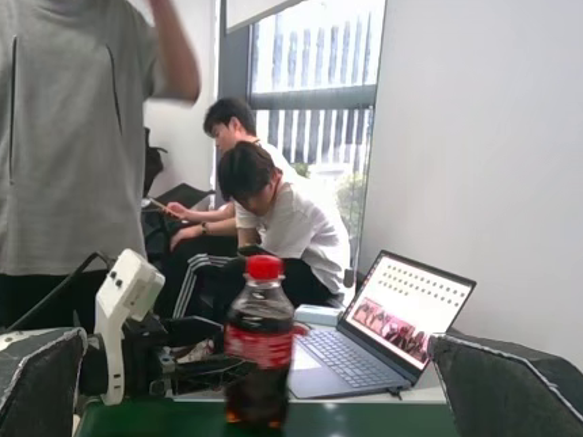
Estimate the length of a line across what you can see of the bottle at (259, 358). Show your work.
Real size ≈ 14.7 cm
Edge pixels: (259, 255), (259, 426)
Apparent size = 426 - 255 = 171 px
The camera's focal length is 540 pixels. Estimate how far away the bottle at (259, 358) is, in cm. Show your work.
Depth = focal length × real size / apparent size = 540 × 14.7 / 171 = 46.4 cm
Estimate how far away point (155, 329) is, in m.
0.433
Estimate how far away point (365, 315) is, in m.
1.196
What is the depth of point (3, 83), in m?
0.977
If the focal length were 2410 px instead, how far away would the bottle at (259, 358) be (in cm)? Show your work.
Depth = focal length × real size / apparent size = 2410 × 14.7 / 171 = 207.2 cm
